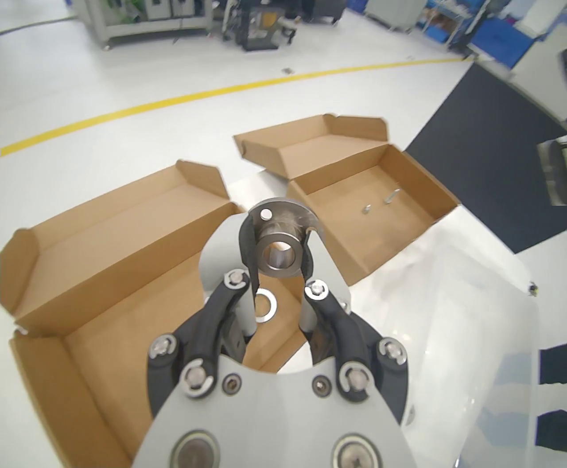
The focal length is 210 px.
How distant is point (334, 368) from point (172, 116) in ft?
6.43

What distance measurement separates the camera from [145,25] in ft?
6.41

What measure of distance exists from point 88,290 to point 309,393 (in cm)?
32.2

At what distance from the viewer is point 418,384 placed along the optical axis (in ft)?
1.03

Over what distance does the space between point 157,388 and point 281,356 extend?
242mm

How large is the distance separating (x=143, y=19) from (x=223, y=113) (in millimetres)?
1538

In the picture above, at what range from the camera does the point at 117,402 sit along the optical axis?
0.24 metres

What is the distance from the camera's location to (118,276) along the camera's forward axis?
0.28 meters

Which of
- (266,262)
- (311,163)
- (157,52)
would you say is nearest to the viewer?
(266,262)

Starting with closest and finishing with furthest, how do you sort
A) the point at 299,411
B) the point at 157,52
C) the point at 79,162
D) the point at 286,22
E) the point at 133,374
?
the point at 299,411 < the point at 133,374 < the point at 79,162 < the point at 157,52 < the point at 286,22

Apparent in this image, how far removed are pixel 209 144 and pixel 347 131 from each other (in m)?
1.21

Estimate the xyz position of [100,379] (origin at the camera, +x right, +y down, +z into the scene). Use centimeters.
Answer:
(-22.3, 18.1, 25.0)

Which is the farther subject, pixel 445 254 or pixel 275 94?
pixel 275 94

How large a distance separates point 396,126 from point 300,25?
7.982ft

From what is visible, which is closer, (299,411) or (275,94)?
(299,411)

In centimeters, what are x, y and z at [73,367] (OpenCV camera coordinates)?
(-25.8, 16.6, 24.7)

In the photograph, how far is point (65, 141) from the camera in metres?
1.29

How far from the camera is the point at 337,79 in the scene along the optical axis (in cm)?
242.1

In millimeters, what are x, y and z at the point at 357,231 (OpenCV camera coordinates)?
(169, -11, 436)

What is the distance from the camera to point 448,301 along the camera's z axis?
39.4cm

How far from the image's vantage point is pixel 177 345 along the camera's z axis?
2.80 inches

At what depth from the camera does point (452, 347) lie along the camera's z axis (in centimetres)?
35.2

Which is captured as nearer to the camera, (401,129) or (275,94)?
(275,94)
